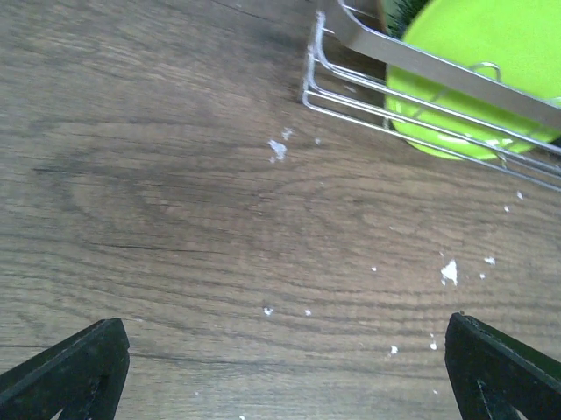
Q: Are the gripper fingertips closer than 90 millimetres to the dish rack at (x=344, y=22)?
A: no
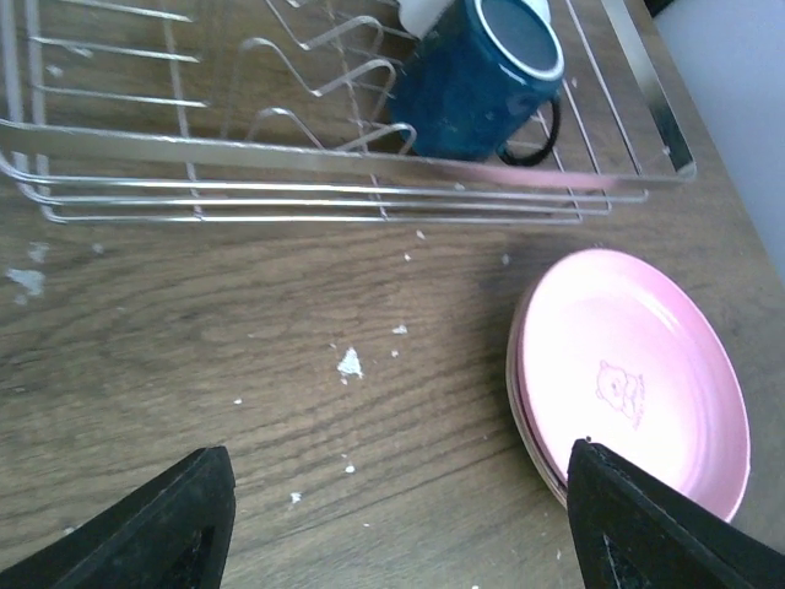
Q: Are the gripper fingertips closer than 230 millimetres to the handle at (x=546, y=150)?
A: no
